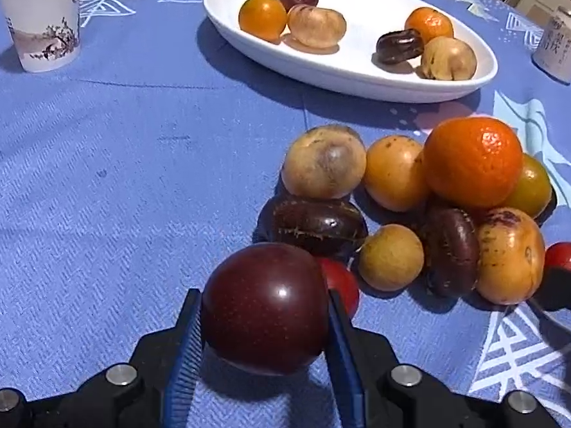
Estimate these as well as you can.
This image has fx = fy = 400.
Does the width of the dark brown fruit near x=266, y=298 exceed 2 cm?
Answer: yes
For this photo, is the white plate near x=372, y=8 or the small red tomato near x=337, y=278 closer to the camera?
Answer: the small red tomato
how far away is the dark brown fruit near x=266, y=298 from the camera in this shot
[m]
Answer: 0.102 m
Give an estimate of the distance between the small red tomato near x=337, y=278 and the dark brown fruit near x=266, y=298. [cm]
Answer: 4.3 cm
